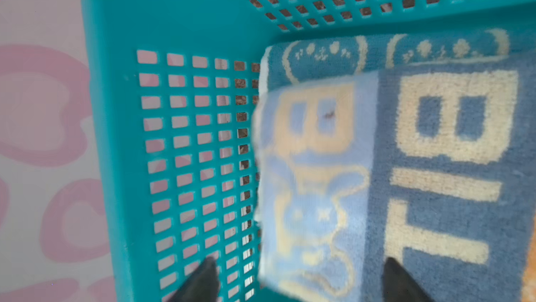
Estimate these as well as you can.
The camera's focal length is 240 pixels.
The vertical direction in the picture that takes the blue towel at (334, 50) to the striped towel at (463, 162) is down.
In this photo, the way the striped towel at (463, 162) must go, left or right, to reach the blue towel at (334, 50) is left.
